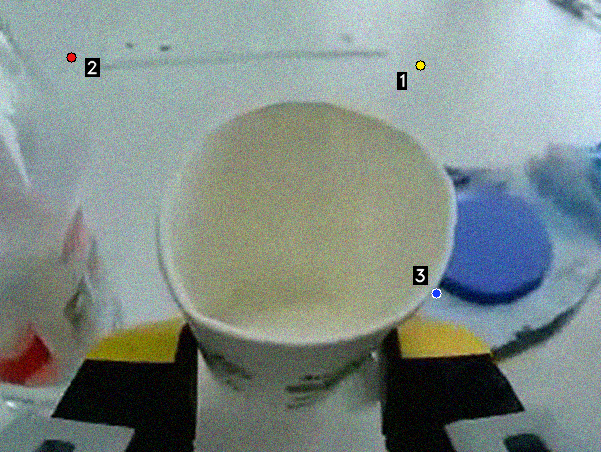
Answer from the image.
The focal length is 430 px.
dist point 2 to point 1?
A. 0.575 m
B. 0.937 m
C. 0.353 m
C.

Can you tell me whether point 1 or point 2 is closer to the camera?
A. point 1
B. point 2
B.

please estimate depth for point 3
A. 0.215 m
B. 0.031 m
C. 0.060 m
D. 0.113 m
A.

